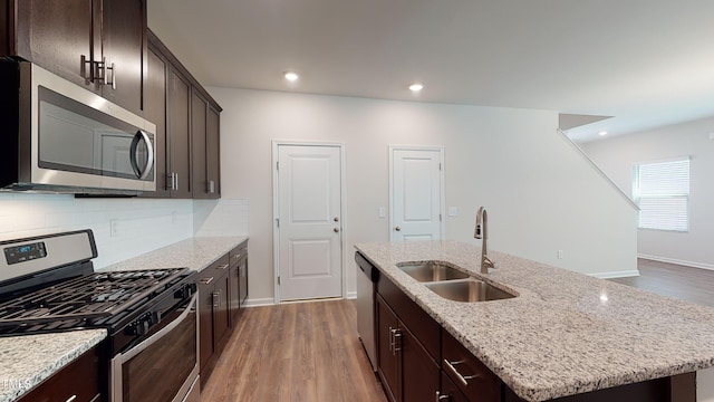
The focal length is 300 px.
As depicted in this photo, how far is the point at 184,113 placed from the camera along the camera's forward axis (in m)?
2.49

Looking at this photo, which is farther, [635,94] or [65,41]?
[635,94]

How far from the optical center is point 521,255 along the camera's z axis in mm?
4348

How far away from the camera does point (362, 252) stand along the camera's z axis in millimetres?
2346

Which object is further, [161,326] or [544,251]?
[544,251]

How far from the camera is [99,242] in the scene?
1.82 m

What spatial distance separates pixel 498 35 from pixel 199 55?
262 centimetres

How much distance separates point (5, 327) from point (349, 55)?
269cm

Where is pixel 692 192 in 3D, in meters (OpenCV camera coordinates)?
(6.03, -0.15, 5.31)

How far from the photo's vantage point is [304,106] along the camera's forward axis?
366 cm

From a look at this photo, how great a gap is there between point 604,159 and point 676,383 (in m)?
7.99

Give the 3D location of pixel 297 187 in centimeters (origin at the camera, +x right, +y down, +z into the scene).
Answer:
(-73, -17, 362)

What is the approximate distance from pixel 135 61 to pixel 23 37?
678mm

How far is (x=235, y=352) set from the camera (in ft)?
8.06

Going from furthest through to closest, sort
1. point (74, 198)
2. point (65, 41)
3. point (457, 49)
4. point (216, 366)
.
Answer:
point (457, 49), point (216, 366), point (74, 198), point (65, 41)

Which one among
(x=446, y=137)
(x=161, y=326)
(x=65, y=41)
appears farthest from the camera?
(x=446, y=137)

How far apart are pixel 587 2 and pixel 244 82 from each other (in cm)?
312

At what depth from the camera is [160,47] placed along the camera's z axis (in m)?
2.03

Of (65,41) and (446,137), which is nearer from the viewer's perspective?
(65,41)

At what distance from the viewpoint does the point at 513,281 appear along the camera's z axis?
1.42m

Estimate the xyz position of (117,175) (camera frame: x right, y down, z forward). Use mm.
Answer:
(-1036, -109, 1277)

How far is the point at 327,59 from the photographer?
279 centimetres

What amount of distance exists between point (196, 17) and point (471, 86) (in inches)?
113
